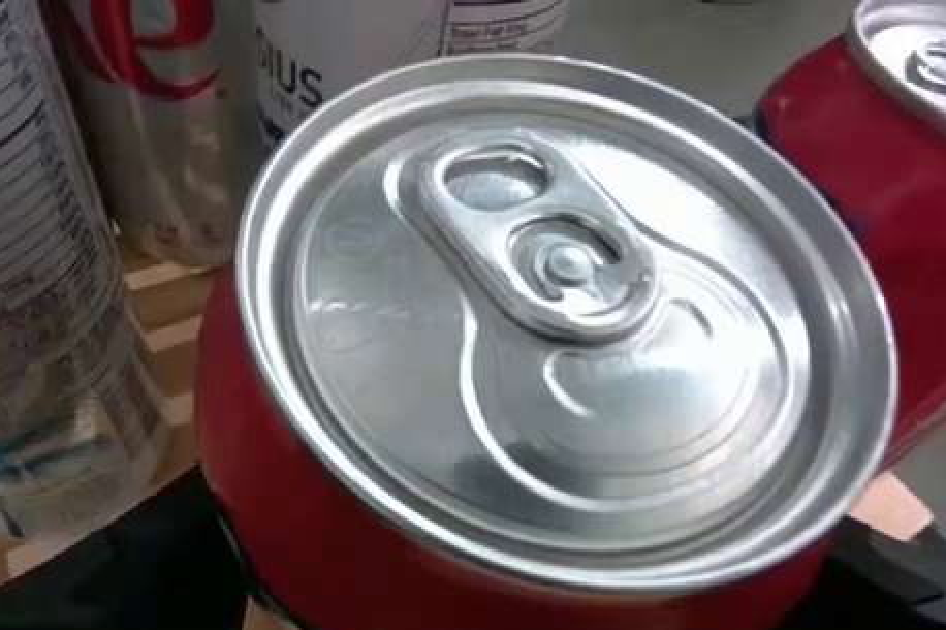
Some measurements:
Input: Which arrow key, left or right, moves a cursor on this image from the Diet Coke can at column 147, row 75 toward the label at column 327, row 48?
Output: right
Input: If the robot exchanged the positions of the Diet Coke can at column 147, row 75 and the label at column 327, row 48, would the label at column 327, row 48 appear on the left or right of the Diet Coke can at column 147, row 75?
Output: left
